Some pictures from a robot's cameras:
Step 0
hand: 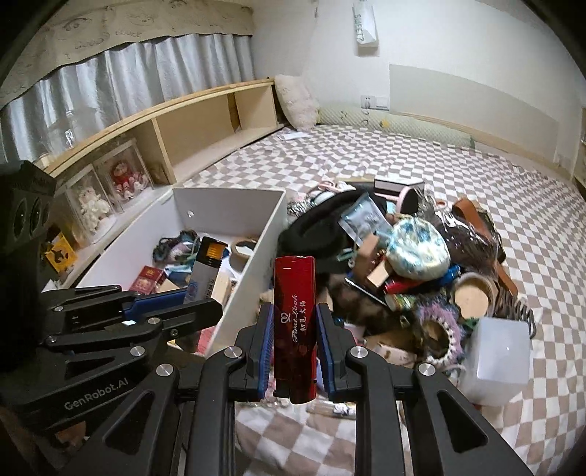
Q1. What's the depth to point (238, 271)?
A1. 39.4 cm.

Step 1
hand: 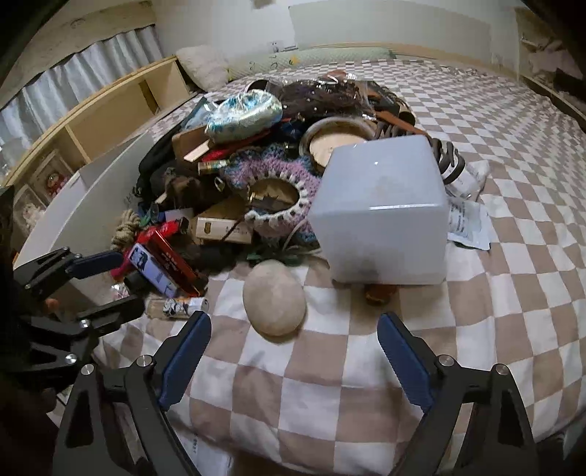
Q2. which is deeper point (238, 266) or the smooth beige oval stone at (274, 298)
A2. Point (238, 266).

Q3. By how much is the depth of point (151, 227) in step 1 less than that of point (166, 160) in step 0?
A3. 38.5 cm.

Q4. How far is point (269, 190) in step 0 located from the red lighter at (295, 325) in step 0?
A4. 31.8 cm.

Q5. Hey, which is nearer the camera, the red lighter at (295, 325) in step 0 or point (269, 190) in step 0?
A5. The red lighter at (295, 325) in step 0.

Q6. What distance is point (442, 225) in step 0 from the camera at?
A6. 28.4 cm.

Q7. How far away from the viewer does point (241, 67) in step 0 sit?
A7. 103.3 cm.

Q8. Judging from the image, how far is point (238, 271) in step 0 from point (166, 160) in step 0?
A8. 50.5 cm.

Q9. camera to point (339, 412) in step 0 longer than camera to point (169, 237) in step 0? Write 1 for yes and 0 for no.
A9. 0

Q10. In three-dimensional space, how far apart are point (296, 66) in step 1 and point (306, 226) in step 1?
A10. 115.4 cm.

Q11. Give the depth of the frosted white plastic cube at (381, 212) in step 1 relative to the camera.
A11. 11.3 cm.

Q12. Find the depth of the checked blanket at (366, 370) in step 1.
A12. 12.7 cm.

